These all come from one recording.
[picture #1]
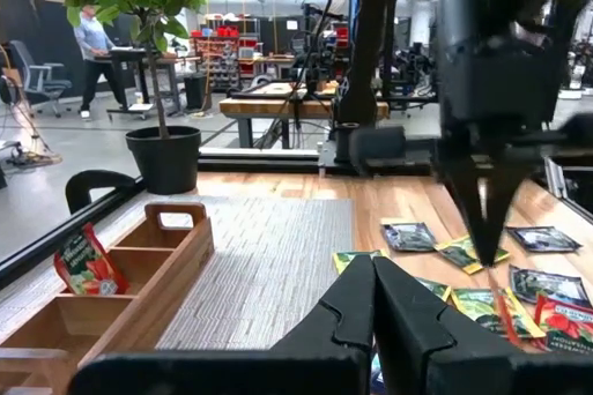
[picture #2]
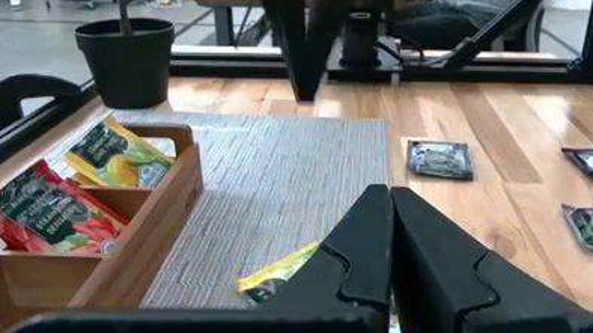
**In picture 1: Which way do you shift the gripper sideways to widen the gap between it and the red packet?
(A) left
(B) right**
A

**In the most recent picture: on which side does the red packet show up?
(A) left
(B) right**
A

